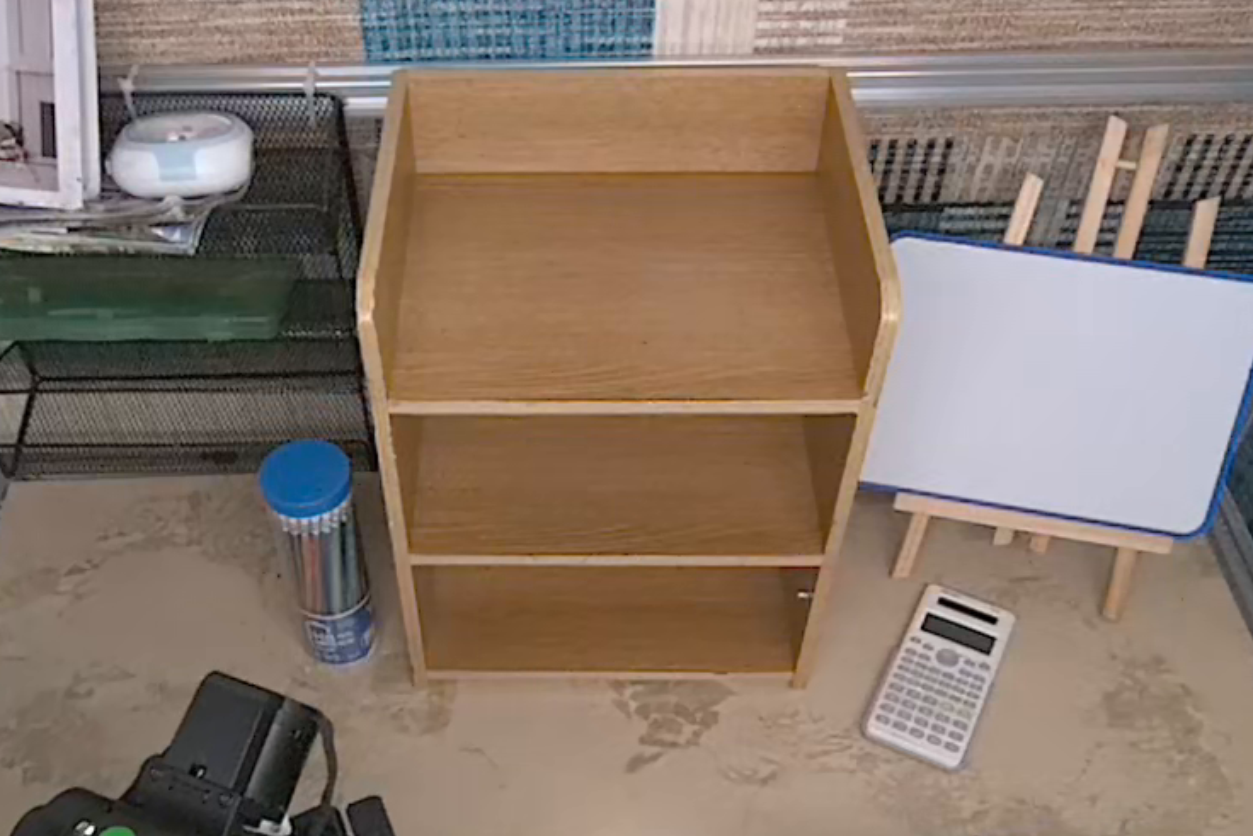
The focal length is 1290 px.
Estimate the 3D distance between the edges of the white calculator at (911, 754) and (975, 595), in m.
0.163
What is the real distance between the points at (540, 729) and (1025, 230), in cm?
54.6
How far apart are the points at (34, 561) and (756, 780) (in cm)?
67.1
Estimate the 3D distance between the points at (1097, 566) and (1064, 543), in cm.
5.2
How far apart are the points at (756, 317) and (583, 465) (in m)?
0.197
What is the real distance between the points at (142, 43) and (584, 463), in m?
0.449
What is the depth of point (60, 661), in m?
1.097
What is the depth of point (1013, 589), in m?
1.122
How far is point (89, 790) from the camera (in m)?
0.567
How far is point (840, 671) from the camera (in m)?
1.071
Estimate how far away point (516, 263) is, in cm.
91.1
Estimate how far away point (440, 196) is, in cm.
96.0
